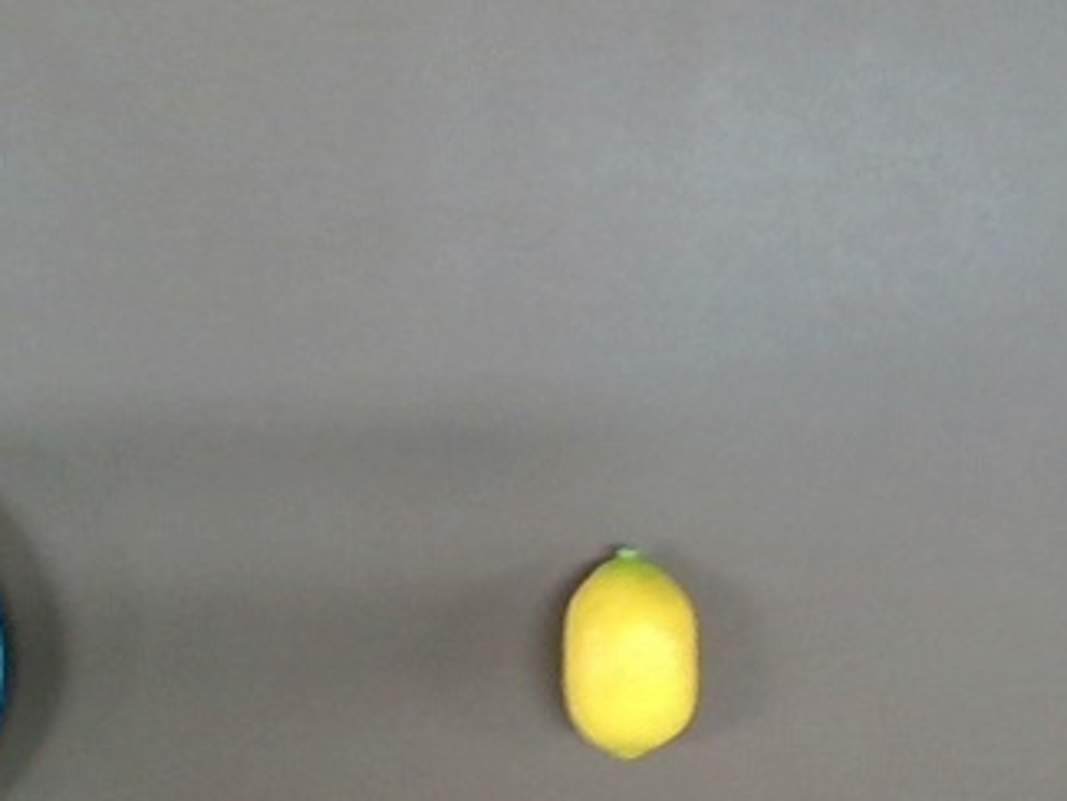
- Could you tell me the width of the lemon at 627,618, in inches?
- That'd be about 2.3 in.
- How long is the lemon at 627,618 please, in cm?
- Around 9.2 cm long.
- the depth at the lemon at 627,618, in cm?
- Its depth is about 55.1 cm.
